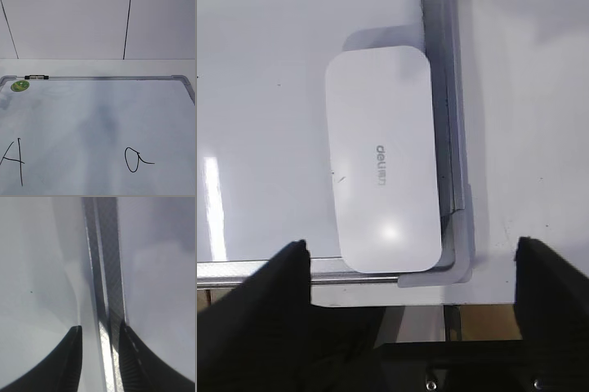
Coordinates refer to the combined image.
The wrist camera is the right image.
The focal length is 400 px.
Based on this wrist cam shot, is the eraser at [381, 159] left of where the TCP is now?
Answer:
yes
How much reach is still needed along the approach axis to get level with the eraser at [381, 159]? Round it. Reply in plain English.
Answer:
The eraser at [381, 159] lies ahead of the gripper tips, along the gripper axis, by 11 centimetres.
